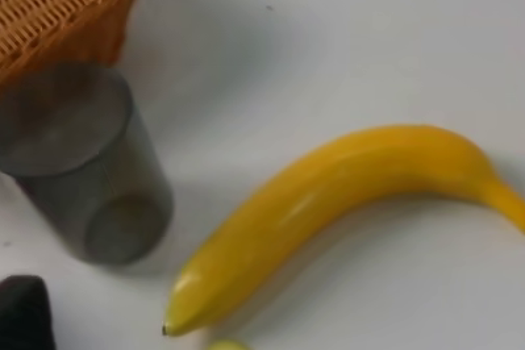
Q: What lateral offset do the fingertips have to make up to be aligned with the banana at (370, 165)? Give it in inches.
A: right 1
